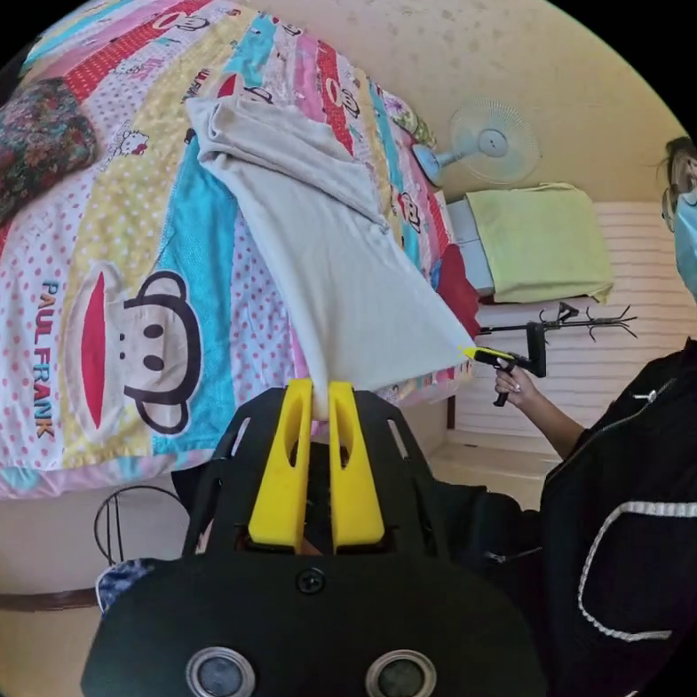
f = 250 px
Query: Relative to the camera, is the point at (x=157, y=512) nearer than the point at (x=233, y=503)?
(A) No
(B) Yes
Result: A
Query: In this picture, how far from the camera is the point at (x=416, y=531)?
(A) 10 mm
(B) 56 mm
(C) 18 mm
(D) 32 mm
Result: B
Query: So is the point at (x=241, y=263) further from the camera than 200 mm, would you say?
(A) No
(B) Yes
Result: B
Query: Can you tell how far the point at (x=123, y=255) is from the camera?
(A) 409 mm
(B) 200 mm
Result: B
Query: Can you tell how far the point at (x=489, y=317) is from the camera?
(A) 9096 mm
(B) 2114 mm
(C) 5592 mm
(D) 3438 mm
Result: B
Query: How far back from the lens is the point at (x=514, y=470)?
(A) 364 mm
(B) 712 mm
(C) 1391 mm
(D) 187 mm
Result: C
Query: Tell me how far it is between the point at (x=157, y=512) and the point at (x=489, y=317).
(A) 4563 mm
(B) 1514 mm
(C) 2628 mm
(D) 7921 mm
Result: C
